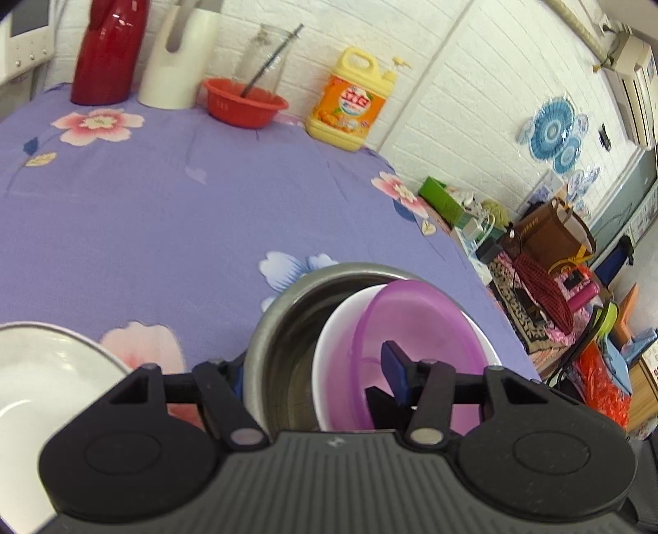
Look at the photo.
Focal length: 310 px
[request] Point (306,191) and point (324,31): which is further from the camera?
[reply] point (324,31)
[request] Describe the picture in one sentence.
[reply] A black two-fingered gripper reaches over nested bowls on a flowered tablecloth, with flasks, a glass jug and a yellow bottle near a white brick wall and a cluttered area to the right.
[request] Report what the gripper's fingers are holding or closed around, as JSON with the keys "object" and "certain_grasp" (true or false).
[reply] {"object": "left side of the stacked bowls", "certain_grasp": false}
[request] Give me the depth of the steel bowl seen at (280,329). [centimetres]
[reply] approximately 13.6 centimeters
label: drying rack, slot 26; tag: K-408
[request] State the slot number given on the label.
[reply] Slot 26
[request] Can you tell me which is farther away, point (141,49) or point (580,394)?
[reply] point (580,394)
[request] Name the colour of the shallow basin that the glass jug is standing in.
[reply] Orange-red
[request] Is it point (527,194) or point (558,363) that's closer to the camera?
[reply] point (558,363)
